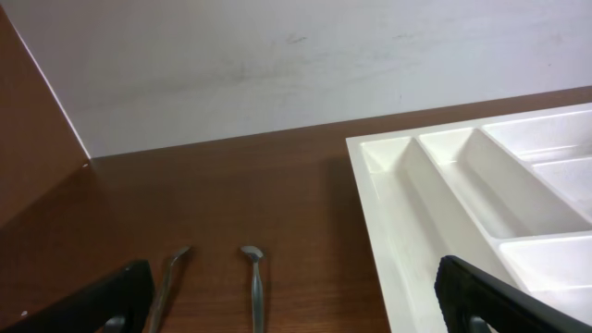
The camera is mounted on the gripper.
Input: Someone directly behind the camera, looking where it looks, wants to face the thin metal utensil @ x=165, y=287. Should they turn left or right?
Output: left
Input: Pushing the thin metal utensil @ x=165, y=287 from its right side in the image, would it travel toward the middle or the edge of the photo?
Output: the edge
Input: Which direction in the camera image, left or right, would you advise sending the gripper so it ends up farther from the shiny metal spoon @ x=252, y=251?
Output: right
